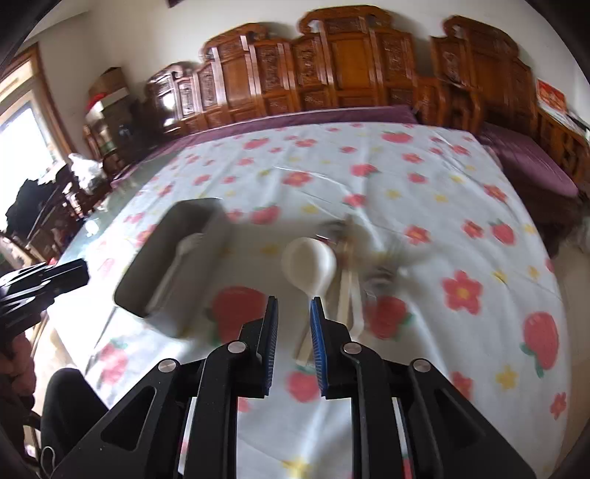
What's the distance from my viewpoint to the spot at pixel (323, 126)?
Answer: 59 centimetres.
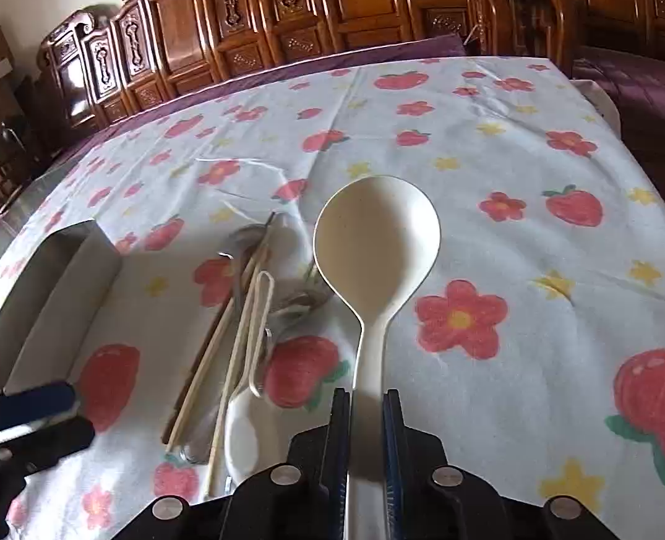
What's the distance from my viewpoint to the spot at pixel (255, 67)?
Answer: 123 centimetres.
